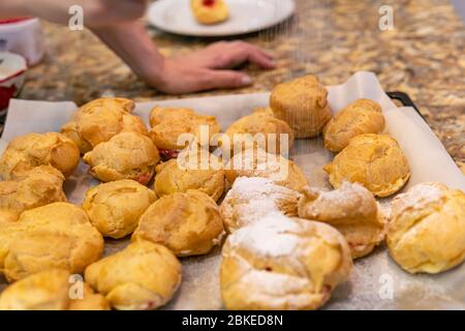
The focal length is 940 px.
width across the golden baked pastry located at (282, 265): 7 cm
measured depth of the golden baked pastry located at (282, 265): 54 cm
